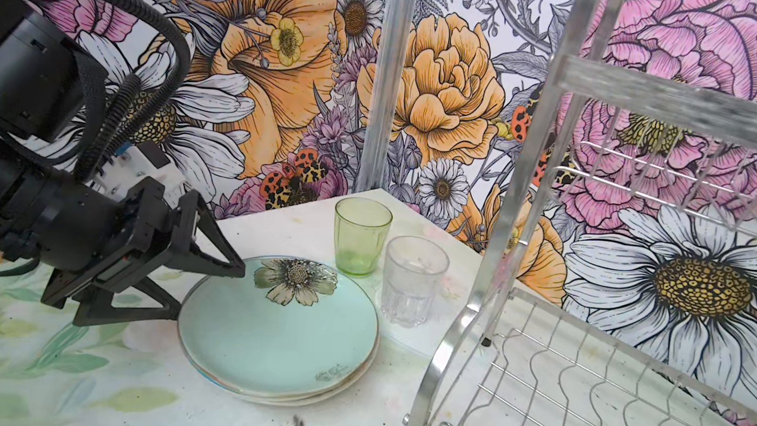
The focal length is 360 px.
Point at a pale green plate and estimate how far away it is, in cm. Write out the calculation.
Location: (269, 349)
Edges: (178, 328), (376, 328)
Apparent span = 376 - 178 = 198 px
Real span ≈ 20.0 cm
Distance = focal length × real span / apparent span = 360 × 20.0 / 198 = 36.4 cm
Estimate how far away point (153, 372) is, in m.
0.35
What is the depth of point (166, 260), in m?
0.26
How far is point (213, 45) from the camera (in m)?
0.53
